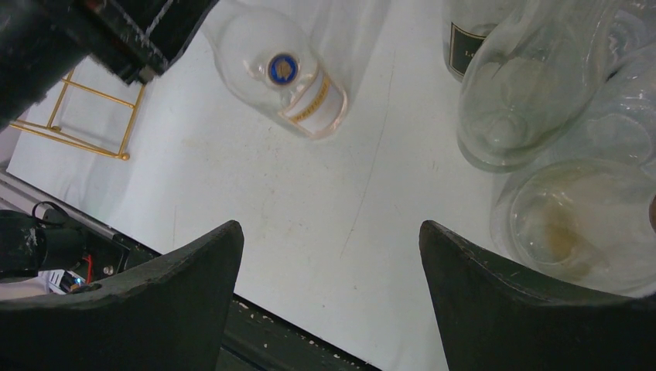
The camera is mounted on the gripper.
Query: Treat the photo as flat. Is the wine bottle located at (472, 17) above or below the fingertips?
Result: Above.
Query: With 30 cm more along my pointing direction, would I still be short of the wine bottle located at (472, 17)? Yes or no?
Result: No.
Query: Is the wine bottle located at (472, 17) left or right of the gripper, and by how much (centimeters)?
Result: right by 11.1
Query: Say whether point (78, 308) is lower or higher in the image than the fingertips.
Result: Lower.
